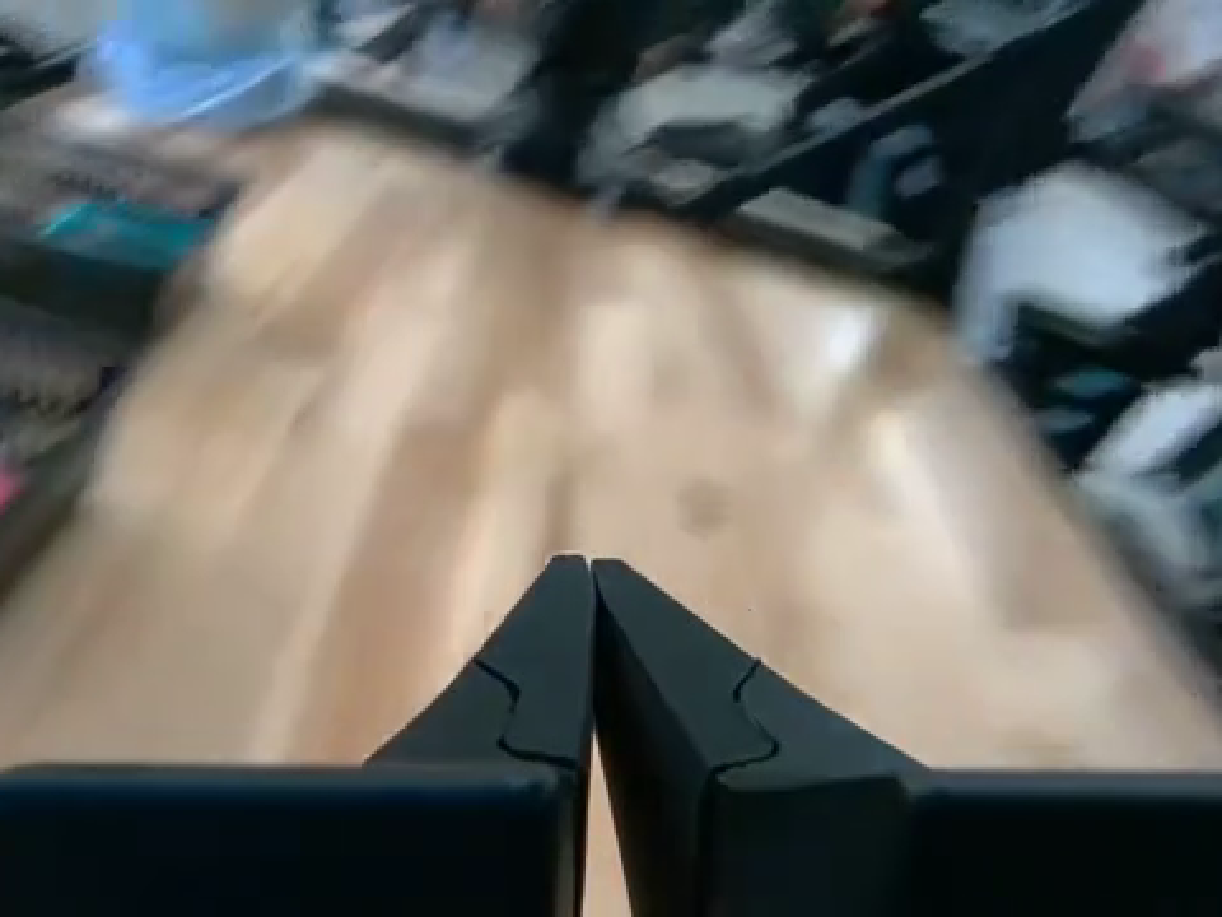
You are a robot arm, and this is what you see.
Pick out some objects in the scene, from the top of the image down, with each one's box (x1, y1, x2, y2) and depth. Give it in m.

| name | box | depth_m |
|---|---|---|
| light blue plastic bag | [89, 0, 316, 130] | 0.601 |
| teal object | [41, 201, 216, 270] | 0.404 |

